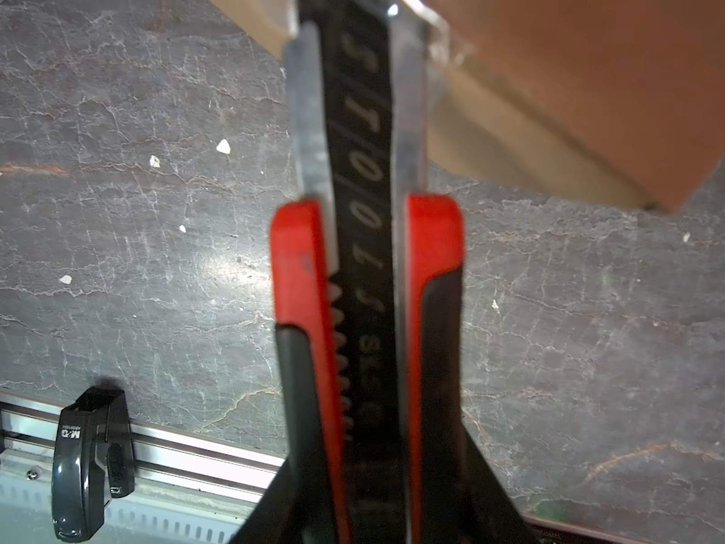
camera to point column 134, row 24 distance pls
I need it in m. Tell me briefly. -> The camera is 0.186 meters from point column 134, row 24.
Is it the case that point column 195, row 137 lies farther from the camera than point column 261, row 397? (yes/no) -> no
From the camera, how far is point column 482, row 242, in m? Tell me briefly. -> About 0.214 meters from the camera.
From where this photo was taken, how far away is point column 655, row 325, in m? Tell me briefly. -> Its depth is about 0.227 meters.
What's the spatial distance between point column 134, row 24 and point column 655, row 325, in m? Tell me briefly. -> I get 0.406 meters.
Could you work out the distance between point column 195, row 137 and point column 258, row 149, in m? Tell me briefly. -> 0.041 meters
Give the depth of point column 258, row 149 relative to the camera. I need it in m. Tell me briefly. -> Depth: 0.204 meters.
